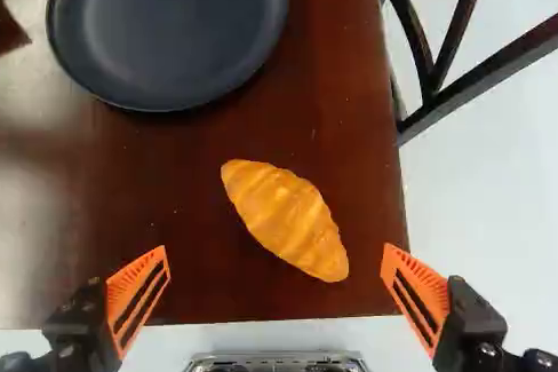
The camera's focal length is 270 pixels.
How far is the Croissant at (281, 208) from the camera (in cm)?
23.5
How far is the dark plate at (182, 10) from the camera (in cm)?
29.0
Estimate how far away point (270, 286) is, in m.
0.253
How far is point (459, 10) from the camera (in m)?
0.455
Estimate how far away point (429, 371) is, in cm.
92.9
